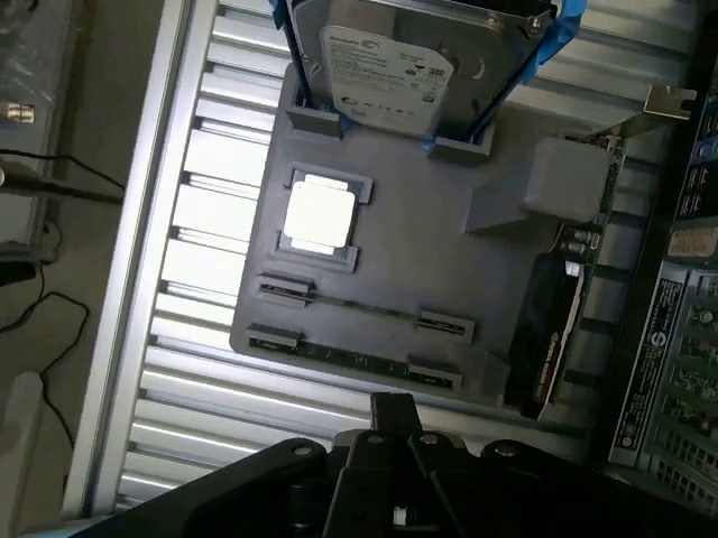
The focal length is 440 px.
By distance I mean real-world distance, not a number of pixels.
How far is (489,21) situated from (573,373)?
9.85 inches

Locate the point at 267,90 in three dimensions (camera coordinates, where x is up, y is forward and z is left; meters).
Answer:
(0.130, 0.309, 0.064)

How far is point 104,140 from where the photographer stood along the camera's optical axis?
3.650 ft

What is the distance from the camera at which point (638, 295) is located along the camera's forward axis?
0.297 m

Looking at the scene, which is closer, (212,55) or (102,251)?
(212,55)

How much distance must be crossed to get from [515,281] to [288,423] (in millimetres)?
190

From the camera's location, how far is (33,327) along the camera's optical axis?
3.810ft

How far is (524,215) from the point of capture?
0.611 feet

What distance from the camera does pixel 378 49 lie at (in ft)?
0.631

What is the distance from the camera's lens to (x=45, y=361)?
116.5cm

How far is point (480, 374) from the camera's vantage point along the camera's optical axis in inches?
12.09

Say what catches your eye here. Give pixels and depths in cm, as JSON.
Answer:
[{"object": "gray holder", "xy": [449, 258], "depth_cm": 30.4}, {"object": "processor chip", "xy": [321, 213], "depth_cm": 29.0}, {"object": "ram", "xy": [350, 356], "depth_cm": 30.2}]

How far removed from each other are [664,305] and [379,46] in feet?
0.827

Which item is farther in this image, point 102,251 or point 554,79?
point 102,251

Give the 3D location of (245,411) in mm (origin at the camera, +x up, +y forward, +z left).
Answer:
(-101, 321, 82)

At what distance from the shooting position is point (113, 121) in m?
1.109

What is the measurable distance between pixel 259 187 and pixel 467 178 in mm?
143
